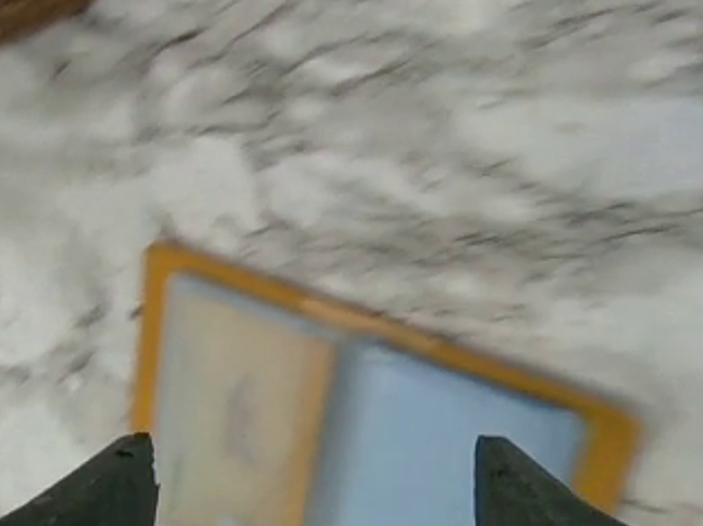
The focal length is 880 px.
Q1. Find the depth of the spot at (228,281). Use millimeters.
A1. approximately 271 mm

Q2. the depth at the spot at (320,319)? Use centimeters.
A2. approximately 25.2 cm

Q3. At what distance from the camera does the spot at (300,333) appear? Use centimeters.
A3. approximately 25.6 cm

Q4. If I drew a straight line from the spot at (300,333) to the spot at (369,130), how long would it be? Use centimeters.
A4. approximately 6.1 cm

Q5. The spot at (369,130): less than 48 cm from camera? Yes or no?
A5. yes

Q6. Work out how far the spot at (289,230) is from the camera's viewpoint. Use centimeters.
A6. approximately 26.2 cm

